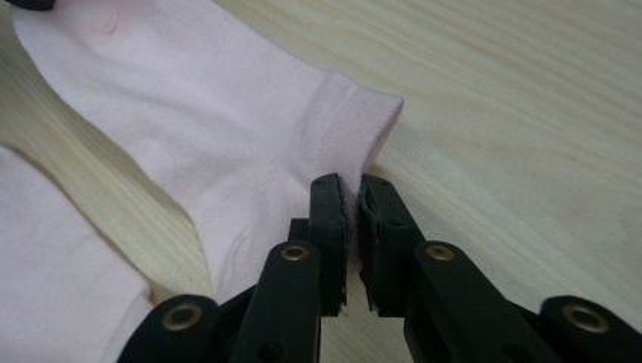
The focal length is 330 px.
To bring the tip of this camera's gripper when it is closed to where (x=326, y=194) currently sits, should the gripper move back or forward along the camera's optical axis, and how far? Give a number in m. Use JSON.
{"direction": "back", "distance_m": 0.026}

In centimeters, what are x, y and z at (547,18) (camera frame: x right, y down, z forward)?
(10.8, -7.8, 15.6)

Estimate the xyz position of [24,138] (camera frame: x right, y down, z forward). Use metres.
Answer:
(-0.146, -0.021, 0.161)

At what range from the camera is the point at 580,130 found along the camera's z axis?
13.6 centimetres

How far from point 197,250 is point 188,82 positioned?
0.07 meters

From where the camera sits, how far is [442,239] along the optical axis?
12.7 cm

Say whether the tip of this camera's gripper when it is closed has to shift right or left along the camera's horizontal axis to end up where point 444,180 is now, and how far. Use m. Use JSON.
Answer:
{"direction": "right", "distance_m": 0.042}

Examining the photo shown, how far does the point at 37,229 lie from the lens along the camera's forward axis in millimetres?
140

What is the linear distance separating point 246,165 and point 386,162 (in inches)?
2.34

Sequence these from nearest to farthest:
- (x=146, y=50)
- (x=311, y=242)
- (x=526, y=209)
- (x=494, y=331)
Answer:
(x=494, y=331), (x=311, y=242), (x=526, y=209), (x=146, y=50)

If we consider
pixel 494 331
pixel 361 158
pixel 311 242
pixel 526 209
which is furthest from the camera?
pixel 526 209

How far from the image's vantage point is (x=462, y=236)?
0.13 m

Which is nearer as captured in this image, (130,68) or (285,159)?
(285,159)

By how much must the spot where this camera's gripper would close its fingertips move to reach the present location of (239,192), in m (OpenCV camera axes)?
(-0.037, -0.002, 0.002)

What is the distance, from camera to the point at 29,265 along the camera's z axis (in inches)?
5.31

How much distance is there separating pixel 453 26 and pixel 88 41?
17.2cm

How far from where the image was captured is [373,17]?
165 millimetres

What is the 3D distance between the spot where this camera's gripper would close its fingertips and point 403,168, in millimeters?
38

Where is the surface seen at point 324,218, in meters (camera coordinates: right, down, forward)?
(0.001, 0.009, 0.077)

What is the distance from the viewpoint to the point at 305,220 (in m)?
0.09

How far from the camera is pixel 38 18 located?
0.467 ft

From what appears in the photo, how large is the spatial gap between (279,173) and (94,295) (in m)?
0.09

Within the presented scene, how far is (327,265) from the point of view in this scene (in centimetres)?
7.5

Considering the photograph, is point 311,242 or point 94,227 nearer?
point 311,242

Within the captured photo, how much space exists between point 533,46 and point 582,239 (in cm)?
9.0

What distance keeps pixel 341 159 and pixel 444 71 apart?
86mm

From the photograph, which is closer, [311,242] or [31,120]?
[311,242]
